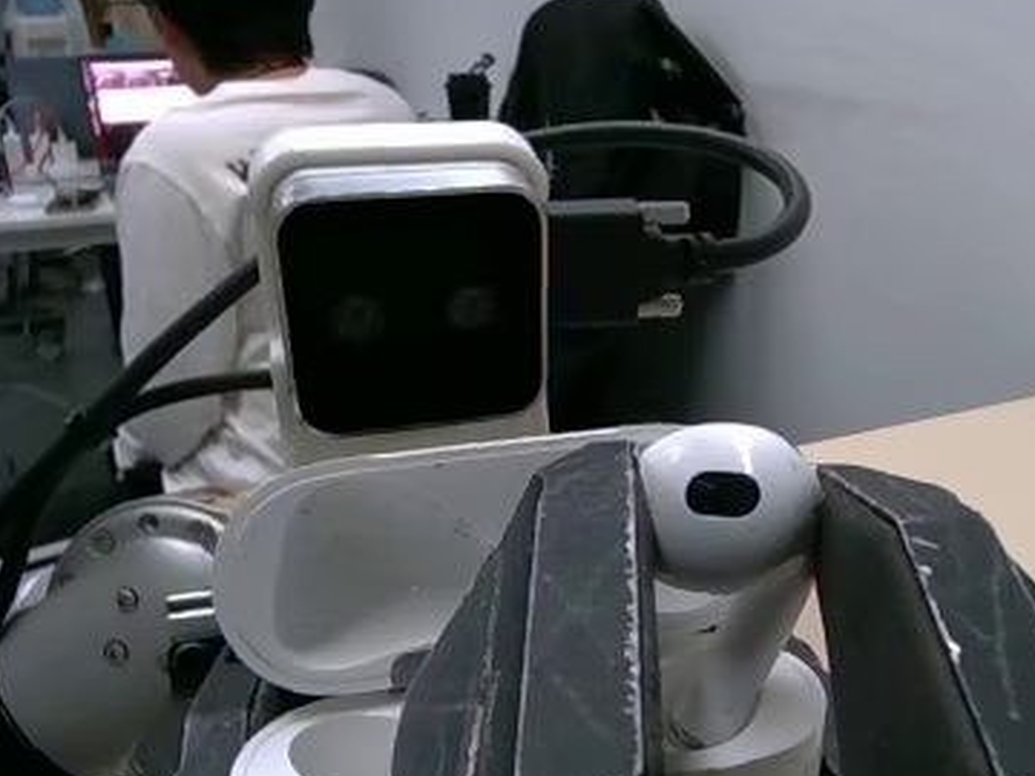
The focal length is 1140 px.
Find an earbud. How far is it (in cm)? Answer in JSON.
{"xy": [734, 495], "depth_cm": 9.5}
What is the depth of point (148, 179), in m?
1.051
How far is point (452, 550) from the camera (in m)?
0.155
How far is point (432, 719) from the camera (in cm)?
6.4
